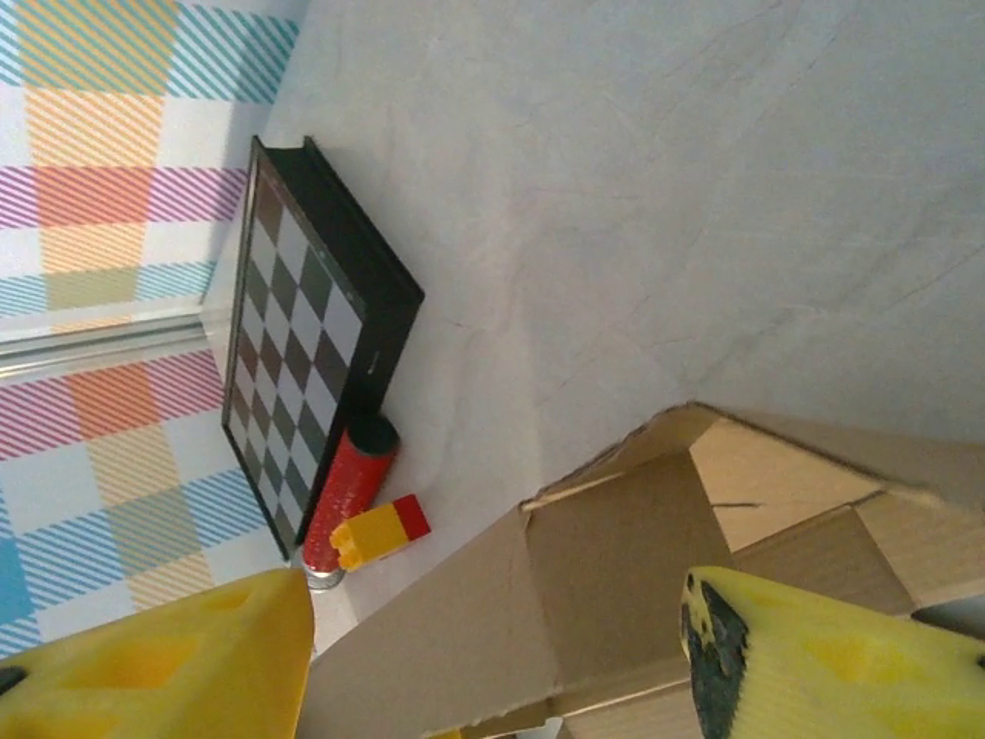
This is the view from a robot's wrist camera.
Only counting the approach direction, the box at 562,565 is forward of the fingertip plane by 3 centimeters.
Along the tool axis, the red cylinder at 371,442 sits beyond the tool tip by 30 centimeters.
With respect to the gripper tips, the lateral displacement of the red cylinder at 371,442 is 8 centimeters left.
